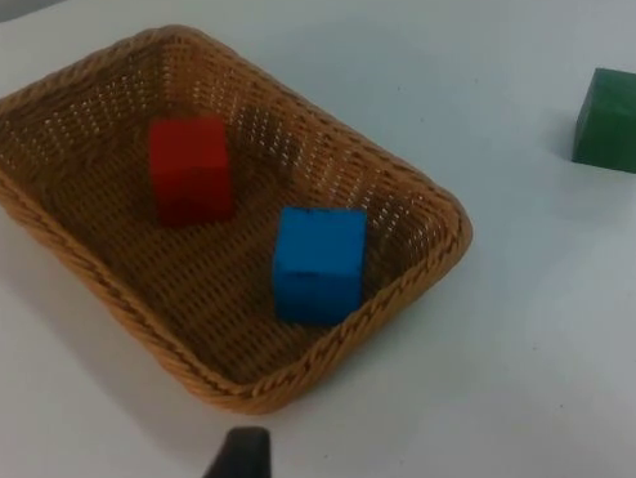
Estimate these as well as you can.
What distance separates the basket near x=79, y=268 from the camera, in centimetres? Roughly is fine. Return JSON. Answer: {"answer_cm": 43}
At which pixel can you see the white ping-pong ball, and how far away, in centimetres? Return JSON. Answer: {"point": null, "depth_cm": null}
Compare the depth of point x=388, y=298 and point x=307, y=156; which is closer to the camera? Return JSON. Answer: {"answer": "point x=388, y=298"}
